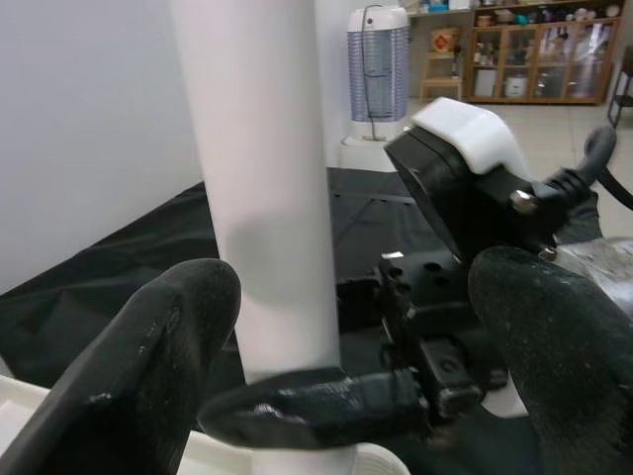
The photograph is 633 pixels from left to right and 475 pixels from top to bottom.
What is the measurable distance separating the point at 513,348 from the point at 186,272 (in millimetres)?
70

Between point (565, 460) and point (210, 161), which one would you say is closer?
point (565, 460)

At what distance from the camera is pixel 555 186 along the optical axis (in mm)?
120

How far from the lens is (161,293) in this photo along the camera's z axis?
7.2cm

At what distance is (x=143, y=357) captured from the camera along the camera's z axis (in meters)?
0.06

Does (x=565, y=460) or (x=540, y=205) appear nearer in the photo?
(x=565, y=460)

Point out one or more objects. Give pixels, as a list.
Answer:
- cabinet [529,61]

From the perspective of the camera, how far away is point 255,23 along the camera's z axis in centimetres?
9.4

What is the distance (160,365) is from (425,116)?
0.370 feet

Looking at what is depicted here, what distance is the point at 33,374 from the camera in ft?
1.17

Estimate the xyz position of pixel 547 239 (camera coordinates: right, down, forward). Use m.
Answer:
(0.069, 0.001, 0.120)

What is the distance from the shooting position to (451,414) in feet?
0.40

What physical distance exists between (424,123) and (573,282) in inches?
2.96

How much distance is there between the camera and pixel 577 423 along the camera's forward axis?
0.07m

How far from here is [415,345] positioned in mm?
136

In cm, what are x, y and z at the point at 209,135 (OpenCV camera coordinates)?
(-2.9, -2.8, 11.0)

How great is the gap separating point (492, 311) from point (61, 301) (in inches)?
19.64

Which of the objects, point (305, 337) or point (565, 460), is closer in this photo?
point (565, 460)
